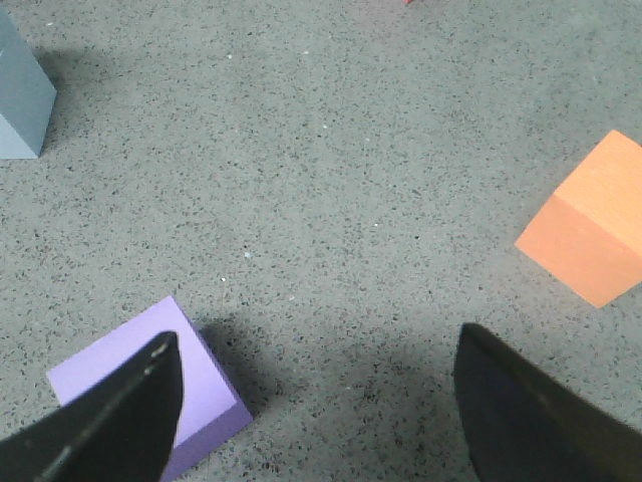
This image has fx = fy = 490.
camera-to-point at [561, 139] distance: 35 cm
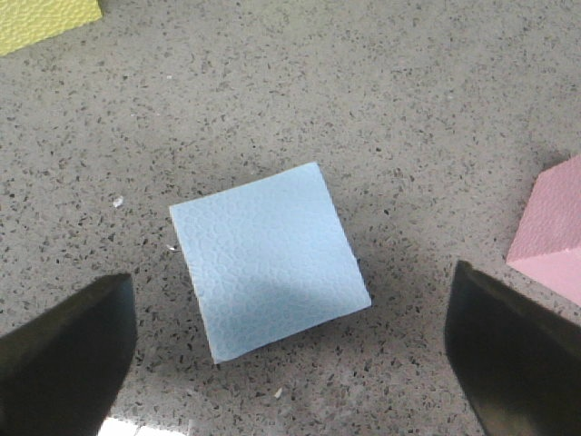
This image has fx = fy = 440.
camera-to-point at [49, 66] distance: 24 cm
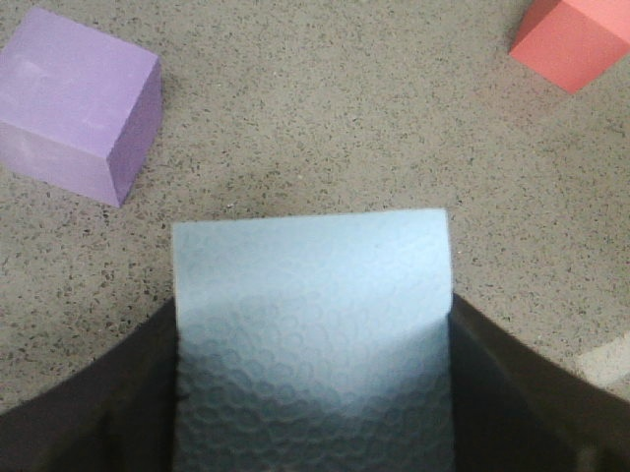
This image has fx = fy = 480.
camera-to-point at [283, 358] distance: 10 cm
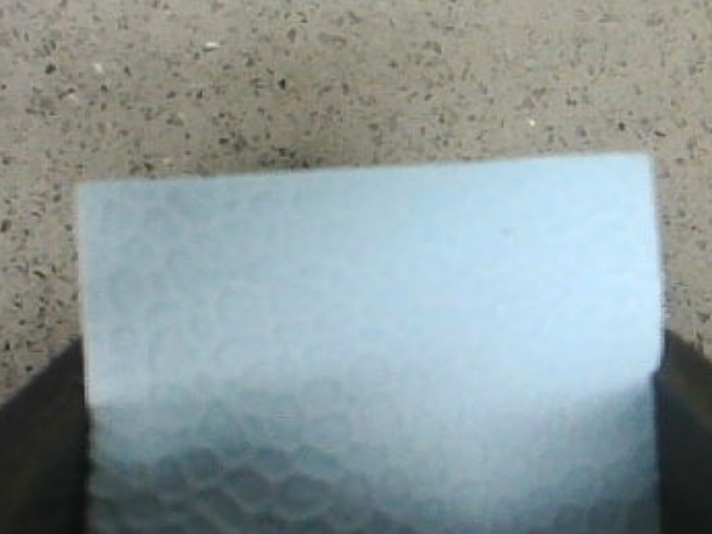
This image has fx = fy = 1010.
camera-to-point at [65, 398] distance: 10 cm
